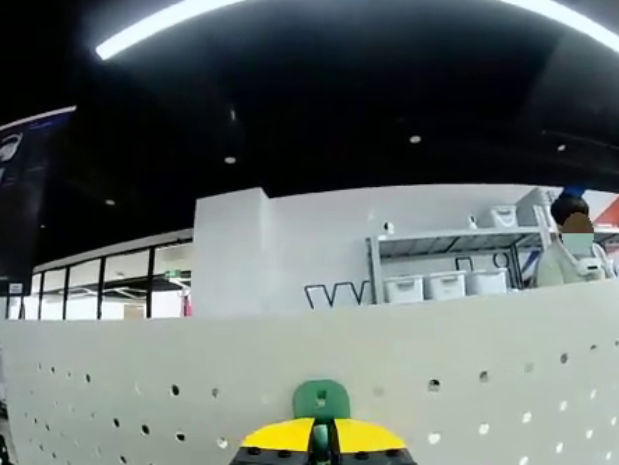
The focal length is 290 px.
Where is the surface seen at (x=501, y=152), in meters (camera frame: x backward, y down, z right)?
(-2.415, -0.870, 1.863)

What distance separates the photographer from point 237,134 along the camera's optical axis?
244.1cm

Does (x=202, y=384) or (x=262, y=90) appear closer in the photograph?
(x=202, y=384)

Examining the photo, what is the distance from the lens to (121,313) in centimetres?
342.0

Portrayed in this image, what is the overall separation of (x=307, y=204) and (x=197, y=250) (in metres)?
1.196

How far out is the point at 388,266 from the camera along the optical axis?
260.5 cm

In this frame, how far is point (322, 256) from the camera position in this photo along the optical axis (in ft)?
9.084

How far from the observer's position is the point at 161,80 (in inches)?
72.20

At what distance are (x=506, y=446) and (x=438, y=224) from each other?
2866 millimetres

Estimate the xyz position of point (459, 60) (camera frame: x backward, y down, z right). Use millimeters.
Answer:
(-1659, -1282, 1030)

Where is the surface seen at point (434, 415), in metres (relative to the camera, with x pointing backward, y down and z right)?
(-0.100, 0.076, 0.054)

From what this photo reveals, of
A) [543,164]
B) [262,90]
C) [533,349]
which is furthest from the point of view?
[543,164]

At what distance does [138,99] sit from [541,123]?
3.466 meters

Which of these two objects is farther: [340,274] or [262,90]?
[340,274]

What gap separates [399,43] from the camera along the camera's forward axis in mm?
1640

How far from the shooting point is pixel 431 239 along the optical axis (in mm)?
2207

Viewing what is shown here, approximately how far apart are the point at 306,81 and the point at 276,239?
1.527 meters

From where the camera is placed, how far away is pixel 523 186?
2.715 metres

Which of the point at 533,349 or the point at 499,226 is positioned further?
the point at 499,226

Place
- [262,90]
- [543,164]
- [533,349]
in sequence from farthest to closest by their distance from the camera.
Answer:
[543,164] > [262,90] > [533,349]

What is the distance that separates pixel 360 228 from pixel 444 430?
274.8cm

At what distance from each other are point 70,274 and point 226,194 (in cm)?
354.1

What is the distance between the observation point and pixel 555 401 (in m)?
0.089
